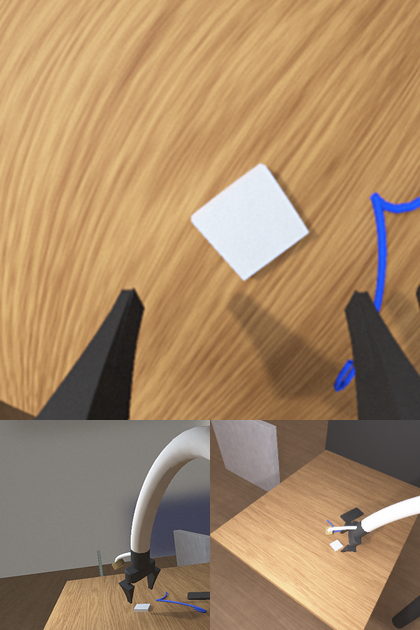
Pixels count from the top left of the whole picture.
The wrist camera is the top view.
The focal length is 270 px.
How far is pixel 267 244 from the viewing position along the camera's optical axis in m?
0.16

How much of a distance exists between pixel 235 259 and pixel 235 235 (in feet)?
0.05

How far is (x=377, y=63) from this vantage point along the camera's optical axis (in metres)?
0.14

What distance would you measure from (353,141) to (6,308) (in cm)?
27.2

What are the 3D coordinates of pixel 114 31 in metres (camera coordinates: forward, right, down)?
(0.127, -0.055, -0.102)

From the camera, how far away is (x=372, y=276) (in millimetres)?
185

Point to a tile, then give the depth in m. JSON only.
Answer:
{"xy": [249, 222], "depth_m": 0.153}

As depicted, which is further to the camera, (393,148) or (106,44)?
(393,148)

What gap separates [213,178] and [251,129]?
35mm

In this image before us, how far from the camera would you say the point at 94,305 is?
169mm

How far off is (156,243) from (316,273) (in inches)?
4.35

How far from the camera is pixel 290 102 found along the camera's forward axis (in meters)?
0.15

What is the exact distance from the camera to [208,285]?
173mm

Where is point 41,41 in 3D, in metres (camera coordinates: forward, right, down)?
(0.122, -0.101, -0.104)

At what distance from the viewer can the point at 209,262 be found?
0.553 feet

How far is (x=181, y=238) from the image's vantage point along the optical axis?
0.16 meters
